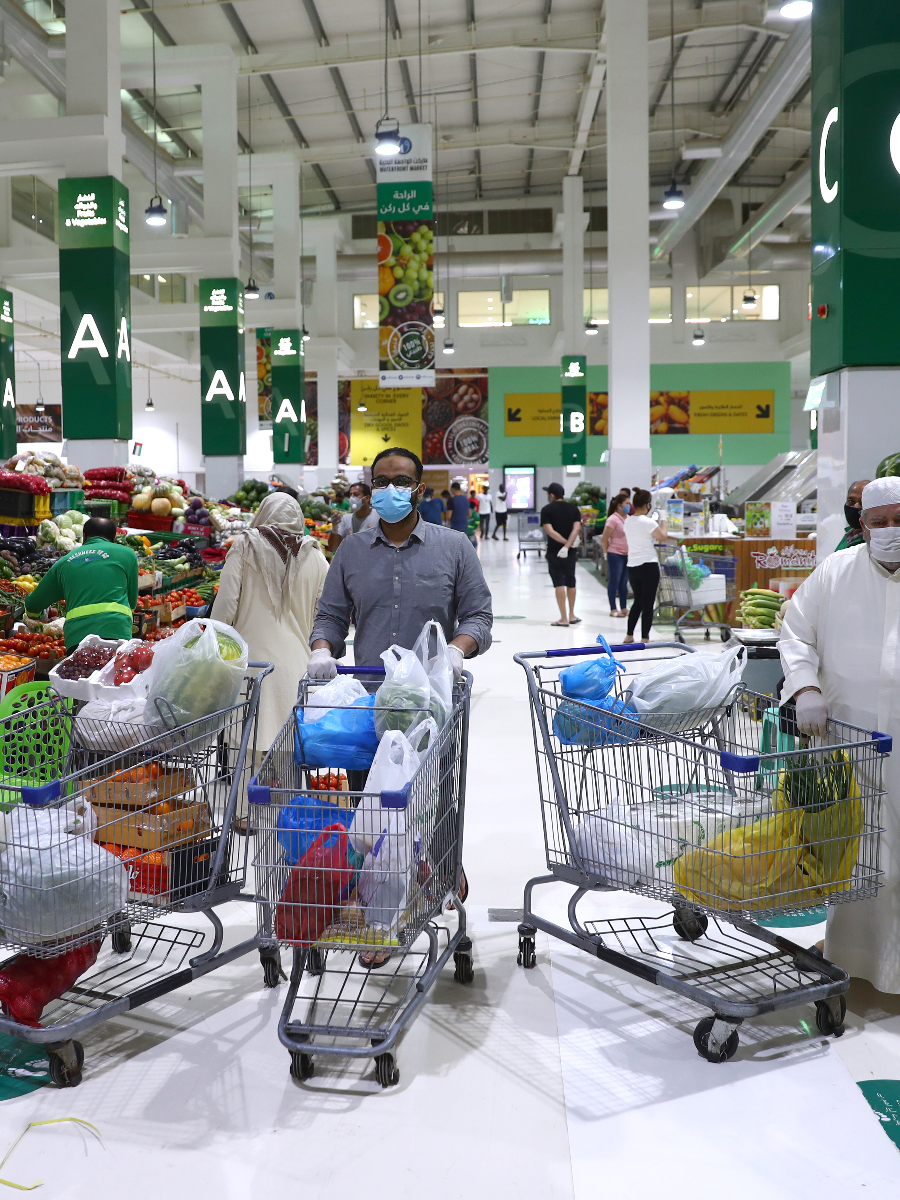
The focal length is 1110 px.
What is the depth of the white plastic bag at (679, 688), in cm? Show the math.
Endpoints: (629, 700), (744, 649)
True span: about 38.0 cm
Span in the image = sqrt((744 - 629)^2 + (700 - 649)^2) = 126 px
Depth = focal length * true span / span in the image = 1110 * 38.0 / 126 = 334.8 cm
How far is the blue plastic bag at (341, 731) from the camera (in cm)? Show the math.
Endpoints: (295, 735), (378, 735)
True span: about 24.5 cm
Span in the image = 378 - 295 = 83 px
Depth = focal length * true span / span in the image = 1110 * 24.5 / 83 = 327.7 cm
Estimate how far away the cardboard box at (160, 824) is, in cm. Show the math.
Endpoints: (96, 829), (212, 823)
True span: about 33.5 cm
Span in the image = sqrt((212 - 96)^2 + (829 - 823)^2) = 116 px
Depth = focal length * true span / span in the image = 1110 * 33.5 / 116 = 320.6 cm
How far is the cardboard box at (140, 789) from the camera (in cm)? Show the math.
Endpoints: (88, 789), (195, 785)
True span: about 31.2 cm
Span in the image = sqrt((195 - 88)^2 + (789 - 785)^2) = 107 px
Depth = focal length * true span / span in the image = 1110 * 31.2 / 107 = 323.7 cm
